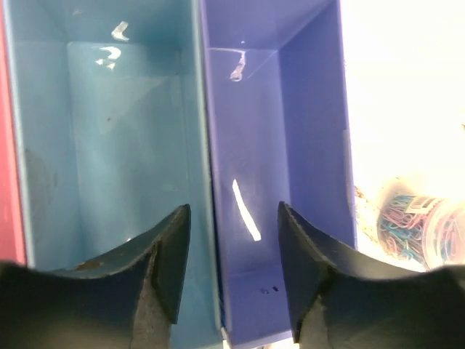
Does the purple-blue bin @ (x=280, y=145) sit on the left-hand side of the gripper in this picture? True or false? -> False
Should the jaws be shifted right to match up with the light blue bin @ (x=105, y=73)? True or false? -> False
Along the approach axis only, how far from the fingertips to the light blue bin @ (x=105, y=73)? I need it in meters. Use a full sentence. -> For the fingertips to be even with the light blue bin @ (x=105, y=73), the arm must advance 0.085 m.
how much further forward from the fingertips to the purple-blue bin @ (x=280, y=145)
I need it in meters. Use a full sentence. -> The forward offset of the purple-blue bin @ (x=280, y=145) from the gripper's fingertips along the tool axis is 0.071 m.
